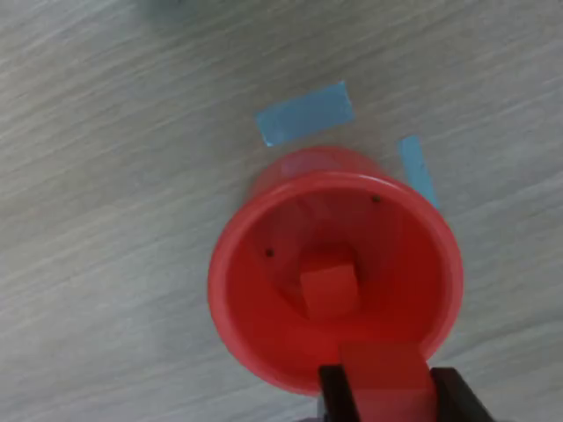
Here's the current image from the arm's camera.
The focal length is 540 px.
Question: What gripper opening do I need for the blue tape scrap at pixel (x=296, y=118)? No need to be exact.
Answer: The breadth of the blue tape scrap at pixel (x=296, y=118) is about 2 centimetres.

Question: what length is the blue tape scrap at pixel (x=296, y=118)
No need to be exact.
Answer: The longest measurement of the blue tape scrap at pixel (x=296, y=118) is around 4 centimetres.

